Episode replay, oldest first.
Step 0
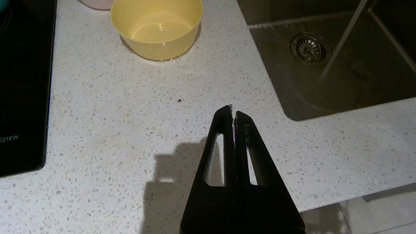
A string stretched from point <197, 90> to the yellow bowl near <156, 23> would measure 133 millimetres.
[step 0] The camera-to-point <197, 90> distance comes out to 308 millimetres.
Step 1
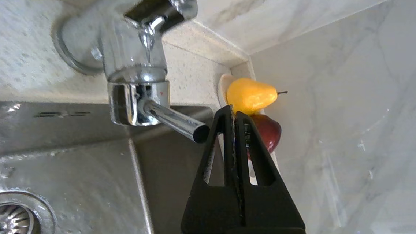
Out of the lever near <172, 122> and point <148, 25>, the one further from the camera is point <148, 25>.
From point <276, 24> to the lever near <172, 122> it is 343 millimetres.
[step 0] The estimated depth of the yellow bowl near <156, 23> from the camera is 359 millimetres.
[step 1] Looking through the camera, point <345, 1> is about 401 millimetres away.
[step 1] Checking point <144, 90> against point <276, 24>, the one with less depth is point <144, 90>.
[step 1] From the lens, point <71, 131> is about 310 millimetres away.
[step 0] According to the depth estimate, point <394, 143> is 273 millimetres from the camera.
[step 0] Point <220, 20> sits 363 millimetres from the camera.
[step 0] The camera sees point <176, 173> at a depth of 260 millimetres.
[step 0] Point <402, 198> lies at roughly 999 millimetres from the camera.
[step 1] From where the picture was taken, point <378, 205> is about 418 millimetres away.
